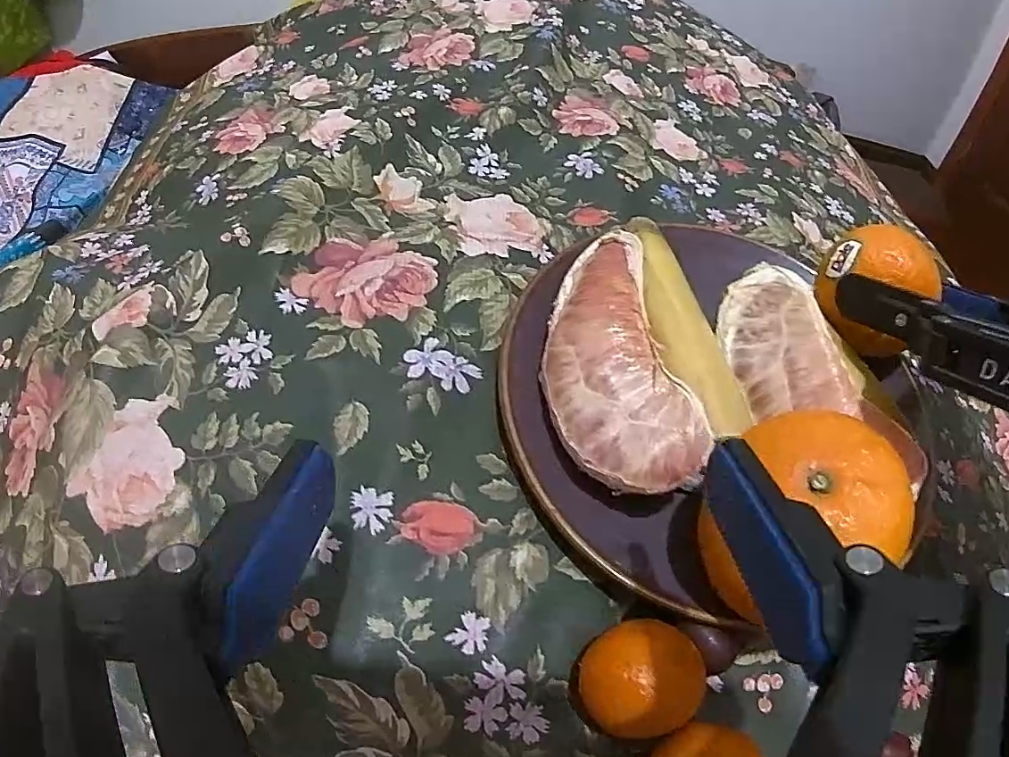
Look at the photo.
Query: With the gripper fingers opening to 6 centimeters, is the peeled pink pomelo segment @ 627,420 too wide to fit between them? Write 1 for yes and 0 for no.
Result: 0
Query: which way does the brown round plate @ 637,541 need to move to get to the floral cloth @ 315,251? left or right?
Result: Left.
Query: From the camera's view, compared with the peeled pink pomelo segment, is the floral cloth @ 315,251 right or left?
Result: Left.
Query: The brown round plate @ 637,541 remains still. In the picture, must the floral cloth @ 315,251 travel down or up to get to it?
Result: Down.
